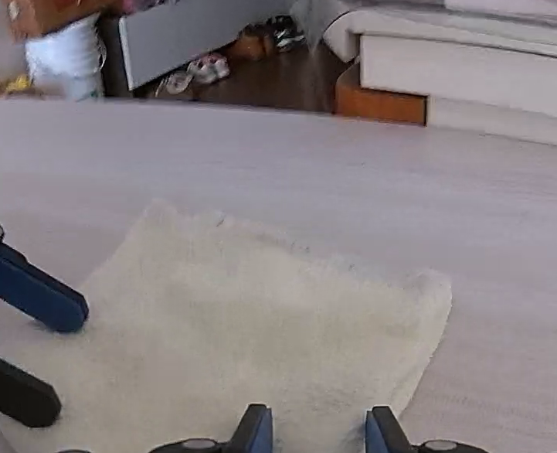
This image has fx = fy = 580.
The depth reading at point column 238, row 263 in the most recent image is 25 centimetres.
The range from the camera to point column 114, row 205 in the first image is 33 centimetres.
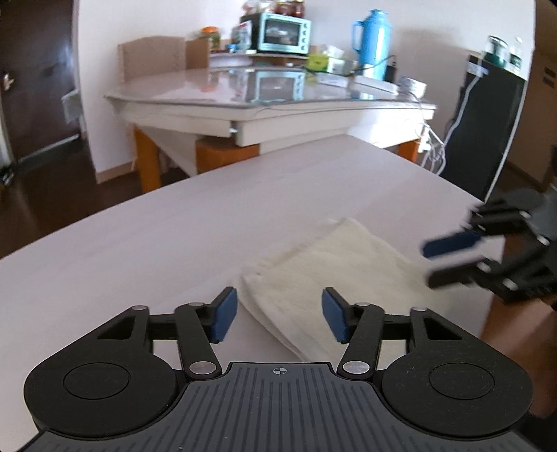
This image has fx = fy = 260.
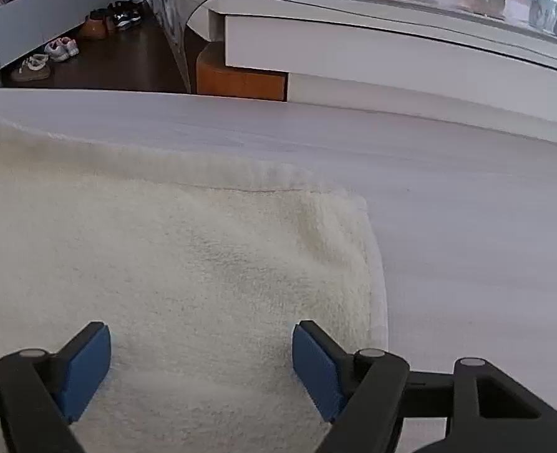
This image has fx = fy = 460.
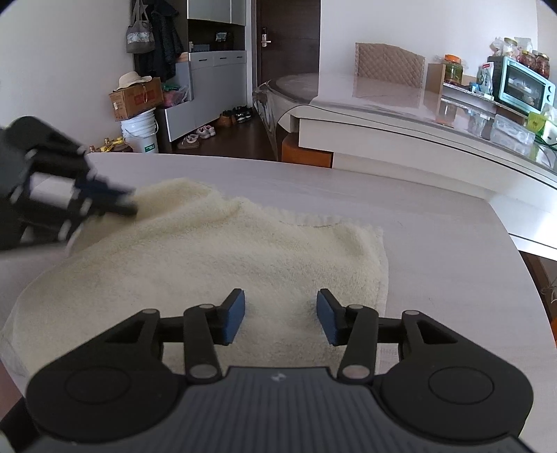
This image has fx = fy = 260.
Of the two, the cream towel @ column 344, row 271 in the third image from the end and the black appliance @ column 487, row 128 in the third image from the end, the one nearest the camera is the cream towel.
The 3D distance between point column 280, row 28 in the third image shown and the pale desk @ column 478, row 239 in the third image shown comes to 19 centimetres.
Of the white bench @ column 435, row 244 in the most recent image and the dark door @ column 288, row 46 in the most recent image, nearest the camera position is the white bench.
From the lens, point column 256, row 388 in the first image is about 18 centimetres away.
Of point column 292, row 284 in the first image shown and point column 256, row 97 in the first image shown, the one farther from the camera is point column 256, row 97 in the first image shown.
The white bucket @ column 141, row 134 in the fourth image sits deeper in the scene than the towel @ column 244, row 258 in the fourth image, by 152 centimetres.
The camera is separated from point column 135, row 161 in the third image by 25 centimetres.
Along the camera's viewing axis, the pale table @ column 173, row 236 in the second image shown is 25 centimetres out.
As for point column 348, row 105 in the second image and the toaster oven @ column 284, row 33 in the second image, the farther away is the toaster oven @ column 284, row 33 in the second image.
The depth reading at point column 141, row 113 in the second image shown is 39 centimetres.
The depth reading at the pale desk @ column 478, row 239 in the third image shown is 23 centimetres.
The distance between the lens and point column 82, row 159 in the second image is 181 centimetres.
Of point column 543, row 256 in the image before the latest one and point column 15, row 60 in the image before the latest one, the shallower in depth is point column 543, row 256 in the image before the latest one.
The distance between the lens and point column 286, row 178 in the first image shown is 34 centimetres.
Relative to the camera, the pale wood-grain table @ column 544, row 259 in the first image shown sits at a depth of 25 centimetres.
